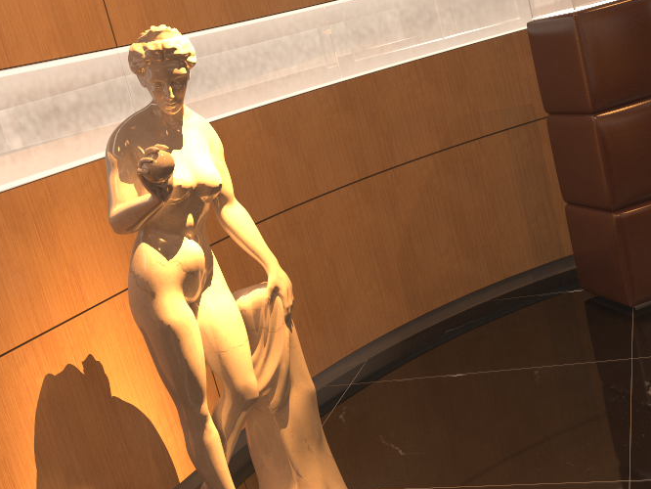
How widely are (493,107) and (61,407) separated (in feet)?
9.68

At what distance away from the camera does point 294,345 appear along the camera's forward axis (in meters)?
3.06

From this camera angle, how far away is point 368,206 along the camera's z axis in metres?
4.56

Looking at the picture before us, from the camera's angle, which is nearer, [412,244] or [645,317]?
[645,317]

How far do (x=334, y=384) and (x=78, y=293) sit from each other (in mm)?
1658

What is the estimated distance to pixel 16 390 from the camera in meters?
2.91

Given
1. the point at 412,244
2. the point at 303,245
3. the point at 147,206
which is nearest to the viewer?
the point at 147,206

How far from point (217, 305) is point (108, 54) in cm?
121

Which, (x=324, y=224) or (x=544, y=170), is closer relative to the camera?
(x=324, y=224)

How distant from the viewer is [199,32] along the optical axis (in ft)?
12.6

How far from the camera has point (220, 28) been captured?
394 cm

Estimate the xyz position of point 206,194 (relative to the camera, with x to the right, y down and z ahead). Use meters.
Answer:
(-0.38, -0.16, 2.79)

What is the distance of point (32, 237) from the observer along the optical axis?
302 centimetres

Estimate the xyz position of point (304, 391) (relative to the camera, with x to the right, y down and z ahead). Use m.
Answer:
(-0.08, 0.52, 3.09)

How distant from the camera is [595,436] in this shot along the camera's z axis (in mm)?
3305

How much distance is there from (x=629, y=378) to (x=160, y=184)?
7.39ft

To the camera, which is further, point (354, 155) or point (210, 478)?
point (354, 155)

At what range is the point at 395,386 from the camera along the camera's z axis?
4213 millimetres

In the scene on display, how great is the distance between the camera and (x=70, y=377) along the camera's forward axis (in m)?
3.11

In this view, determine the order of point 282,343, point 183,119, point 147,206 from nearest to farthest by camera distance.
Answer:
point 147,206 → point 183,119 → point 282,343

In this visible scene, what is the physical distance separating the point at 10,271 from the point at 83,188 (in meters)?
0.46

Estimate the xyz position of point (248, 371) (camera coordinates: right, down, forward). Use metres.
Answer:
(-0.26, 0.42, 2.92)

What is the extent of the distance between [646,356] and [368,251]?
1442 mm
